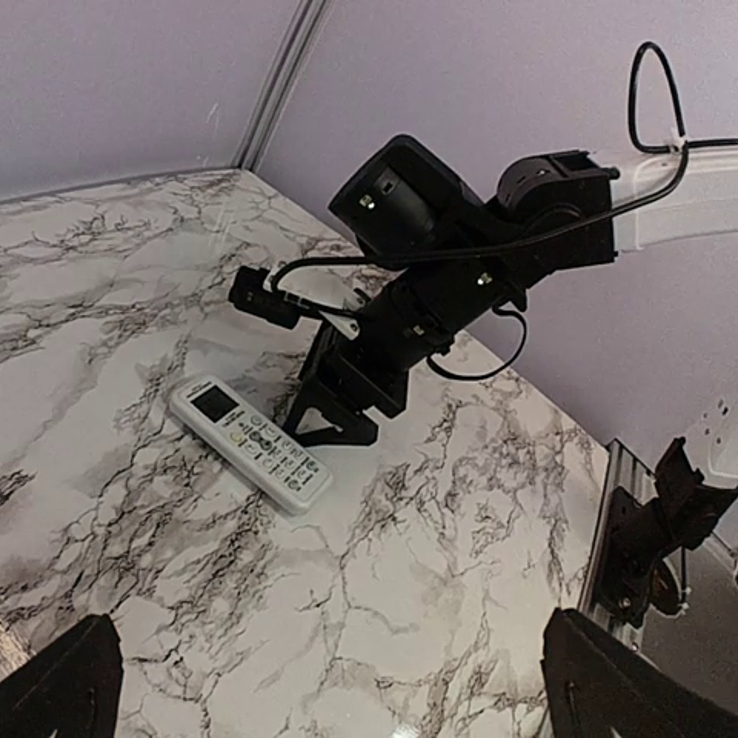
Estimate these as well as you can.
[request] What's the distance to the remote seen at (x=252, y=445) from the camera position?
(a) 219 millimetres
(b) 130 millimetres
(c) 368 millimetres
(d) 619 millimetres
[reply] c
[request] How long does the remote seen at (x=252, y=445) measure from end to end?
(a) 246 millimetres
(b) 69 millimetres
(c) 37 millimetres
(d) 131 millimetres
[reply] d
